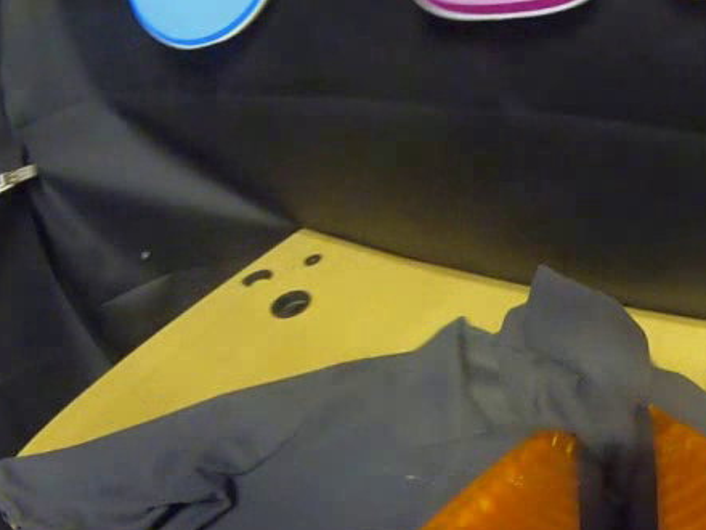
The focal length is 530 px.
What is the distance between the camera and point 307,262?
0.73 meters

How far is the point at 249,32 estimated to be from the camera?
0.41m

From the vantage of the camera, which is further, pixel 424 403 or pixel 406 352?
pixel 406 352

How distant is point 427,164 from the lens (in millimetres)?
420

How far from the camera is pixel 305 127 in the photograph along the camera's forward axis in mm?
475

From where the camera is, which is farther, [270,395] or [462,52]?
[270,395]

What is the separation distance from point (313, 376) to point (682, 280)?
365mm

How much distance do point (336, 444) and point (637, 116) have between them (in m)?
0.38

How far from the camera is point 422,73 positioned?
0.34 meters

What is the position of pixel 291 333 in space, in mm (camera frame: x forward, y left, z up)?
(611, 78, -90)

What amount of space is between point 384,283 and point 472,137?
0.30 meters

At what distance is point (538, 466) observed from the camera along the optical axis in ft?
0.37

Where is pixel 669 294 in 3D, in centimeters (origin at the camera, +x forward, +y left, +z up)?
(38.7, -27.2, -3.7)

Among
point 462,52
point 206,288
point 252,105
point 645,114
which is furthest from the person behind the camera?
point 206,288

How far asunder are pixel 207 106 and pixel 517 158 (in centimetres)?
36.6

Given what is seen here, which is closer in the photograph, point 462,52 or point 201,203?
point 462,52

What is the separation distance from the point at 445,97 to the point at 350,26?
0.313 ft

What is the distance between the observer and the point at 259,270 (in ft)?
2.50

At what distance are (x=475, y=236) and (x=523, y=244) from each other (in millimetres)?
51

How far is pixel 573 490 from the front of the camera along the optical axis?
0.10 metres

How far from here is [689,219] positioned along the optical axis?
29.8 cm

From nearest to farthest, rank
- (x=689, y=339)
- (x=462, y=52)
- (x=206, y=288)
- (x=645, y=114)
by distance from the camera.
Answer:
(x=645, y=114) → (x=462, y=52) → (x=689, y=339) → (x=206, y=288)

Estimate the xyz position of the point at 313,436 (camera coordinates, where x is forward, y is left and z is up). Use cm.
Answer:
(44.9, 5.0, -17.1)
